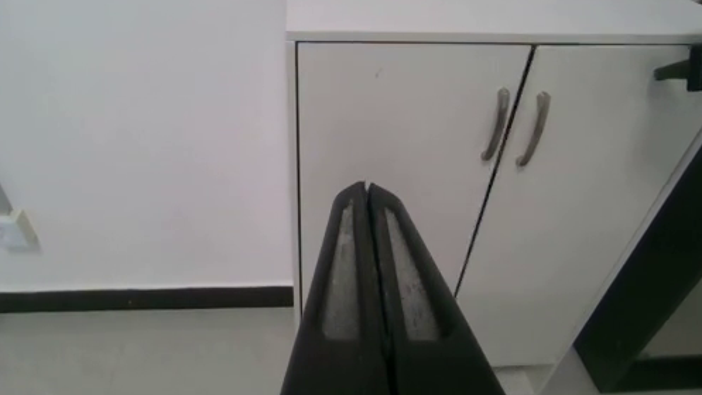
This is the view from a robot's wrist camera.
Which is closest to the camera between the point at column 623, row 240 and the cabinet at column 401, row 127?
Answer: the cabinet at column 401, row 127
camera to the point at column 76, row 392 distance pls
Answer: 86.1cm
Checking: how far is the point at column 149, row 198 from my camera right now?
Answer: 82.7cm
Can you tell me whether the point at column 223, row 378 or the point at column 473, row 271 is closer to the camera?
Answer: the point at column 473, row 271
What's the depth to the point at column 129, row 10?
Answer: 63.7cm
